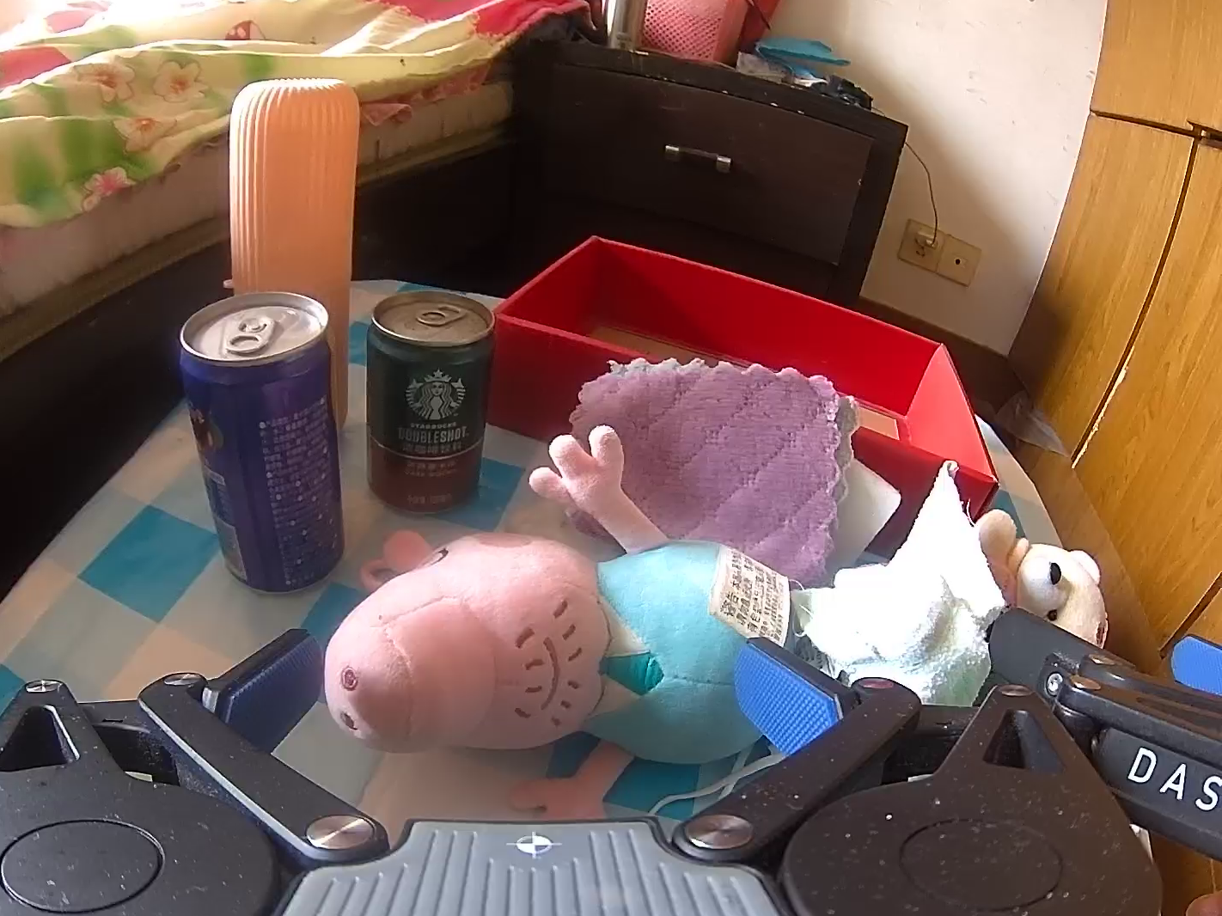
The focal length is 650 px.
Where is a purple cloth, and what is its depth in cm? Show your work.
Pixel: (737, 454)
Edges: (572, 431), (842, 486)
Apparent size = √((842 − 572)² + (486 − 431)²) = 276 px
Physical size ≈ 12.0 cm
Distance from the camera = focal length × physical size ÷ apparent size = 650 × 12.0 ÷ 276 = 28.3 cm
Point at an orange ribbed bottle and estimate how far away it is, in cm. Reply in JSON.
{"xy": [293, 133], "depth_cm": 21.1}
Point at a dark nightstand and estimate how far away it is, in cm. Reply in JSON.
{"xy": [713, 164], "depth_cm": 73.6}
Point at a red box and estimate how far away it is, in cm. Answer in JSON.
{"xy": [608, 303], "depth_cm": 46.5}
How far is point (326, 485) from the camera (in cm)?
23.0
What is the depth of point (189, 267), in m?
0.383
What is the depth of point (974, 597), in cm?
15.8
